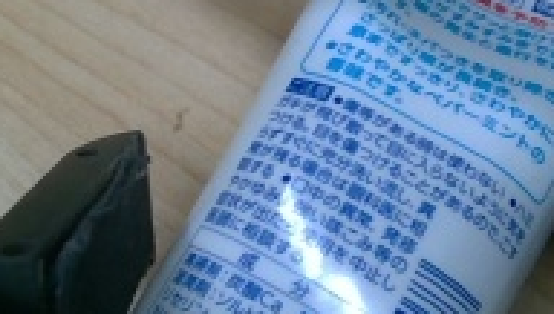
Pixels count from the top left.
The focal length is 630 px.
- What's the distance to the spot at pixel (180, 41) from the camera position?
- About 5 in.
- Of the spot at pixel (520, 157) and the spot at pixel (21, 76), which has the smaller depth?
- The spot at pixel (520, 157) is nearer the lens.
- Estimate how far from the lens the spot at pixel (460, 24) is.
- Its depth is about 3 in.
